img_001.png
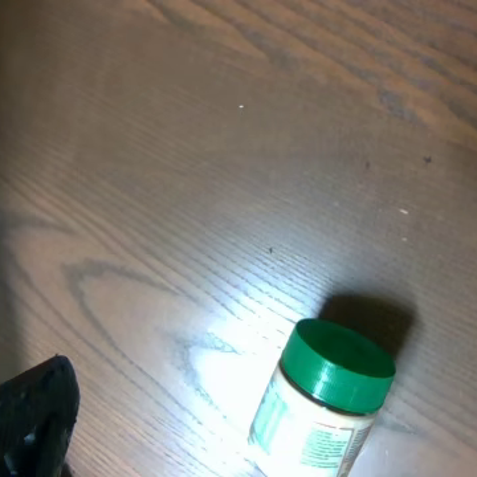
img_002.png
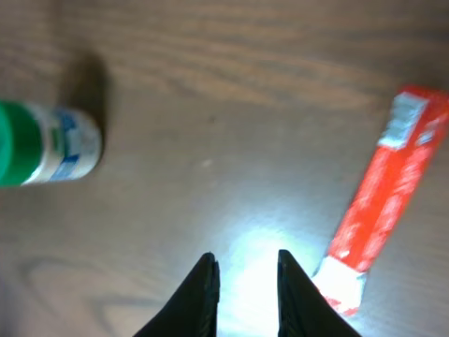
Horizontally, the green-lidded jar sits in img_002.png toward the left.
